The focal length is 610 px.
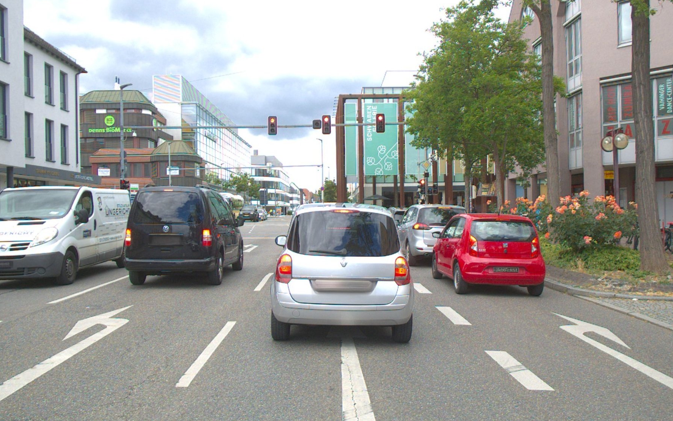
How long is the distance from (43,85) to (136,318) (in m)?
31.9

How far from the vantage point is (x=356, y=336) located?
7.07 m

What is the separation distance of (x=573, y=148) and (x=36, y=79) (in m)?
29.9

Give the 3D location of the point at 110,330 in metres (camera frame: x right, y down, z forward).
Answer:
(-2.78, 1.41, 7.52)

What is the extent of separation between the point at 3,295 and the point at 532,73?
67.6 feet

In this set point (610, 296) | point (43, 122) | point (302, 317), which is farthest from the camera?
point (43, 122)

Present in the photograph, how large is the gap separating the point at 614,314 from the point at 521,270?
77.7 inches

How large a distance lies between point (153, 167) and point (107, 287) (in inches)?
2523

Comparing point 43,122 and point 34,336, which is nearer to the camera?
point 34,336

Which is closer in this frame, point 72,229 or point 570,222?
point 72,229

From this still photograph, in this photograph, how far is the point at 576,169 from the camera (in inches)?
1329

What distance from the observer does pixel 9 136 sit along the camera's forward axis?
26.7 meters

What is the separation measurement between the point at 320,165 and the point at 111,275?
170 ft

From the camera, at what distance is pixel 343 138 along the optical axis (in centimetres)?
6471

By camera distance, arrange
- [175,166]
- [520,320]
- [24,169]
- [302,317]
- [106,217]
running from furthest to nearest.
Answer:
[175,166] > [24,169] > [106,217] > [520,320] > [302,317]

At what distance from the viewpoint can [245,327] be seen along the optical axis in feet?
23.9

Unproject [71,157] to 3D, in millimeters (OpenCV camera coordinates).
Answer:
(-16968, -3217, 39148)

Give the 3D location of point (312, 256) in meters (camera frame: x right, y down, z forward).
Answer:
(-0.26, 0.48, 6.67)

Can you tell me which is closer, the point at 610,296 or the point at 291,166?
the point at 610,296

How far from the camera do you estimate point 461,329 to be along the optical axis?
25.9 ft

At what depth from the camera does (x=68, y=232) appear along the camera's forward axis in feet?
40.7

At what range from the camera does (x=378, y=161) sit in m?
64.9

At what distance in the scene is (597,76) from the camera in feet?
96.3
